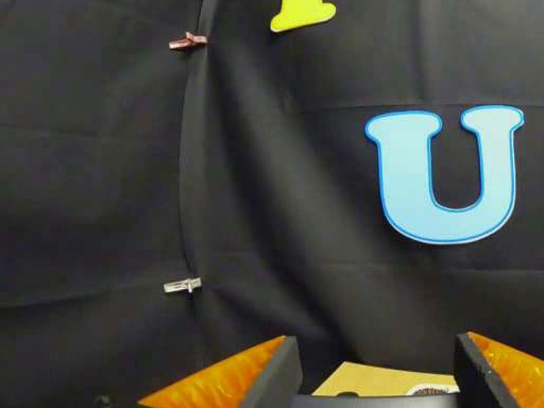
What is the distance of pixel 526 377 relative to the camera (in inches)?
3.16

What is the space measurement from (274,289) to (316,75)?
615mm

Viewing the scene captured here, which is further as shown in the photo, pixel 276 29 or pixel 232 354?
pixel 232 354

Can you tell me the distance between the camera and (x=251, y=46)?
2.834 feet

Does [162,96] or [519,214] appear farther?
[162,96]

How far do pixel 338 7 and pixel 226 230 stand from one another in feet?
2.371

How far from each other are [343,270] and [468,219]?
307mm

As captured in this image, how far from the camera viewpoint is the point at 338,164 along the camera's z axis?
2.478 ft

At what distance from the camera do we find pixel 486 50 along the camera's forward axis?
0.559m

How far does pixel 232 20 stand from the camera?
891mm

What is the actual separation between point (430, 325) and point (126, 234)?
0.762m

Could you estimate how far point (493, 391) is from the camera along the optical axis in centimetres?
7.8

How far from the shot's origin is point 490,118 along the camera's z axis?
0.570m

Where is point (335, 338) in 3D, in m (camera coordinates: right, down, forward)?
(0.140, 0.386, 0.789)

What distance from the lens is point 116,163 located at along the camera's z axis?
30.80 inches

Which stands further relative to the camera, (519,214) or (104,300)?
(104,300)

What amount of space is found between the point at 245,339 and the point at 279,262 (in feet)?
1.008

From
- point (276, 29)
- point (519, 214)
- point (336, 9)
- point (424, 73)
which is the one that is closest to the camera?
point (519, 214)

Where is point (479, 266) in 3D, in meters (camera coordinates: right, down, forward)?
(0.423, 0.154, 0.600)

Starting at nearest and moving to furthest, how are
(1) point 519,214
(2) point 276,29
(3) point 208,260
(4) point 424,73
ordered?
(1) point 519,214, (4) point 424,73, (2) point 276,29, (3) point 208,260

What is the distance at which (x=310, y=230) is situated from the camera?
0.785 m

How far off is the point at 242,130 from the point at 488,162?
59.6 centimetres

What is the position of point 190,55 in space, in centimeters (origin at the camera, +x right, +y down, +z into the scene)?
(-27.8, -49.7, 93.6)
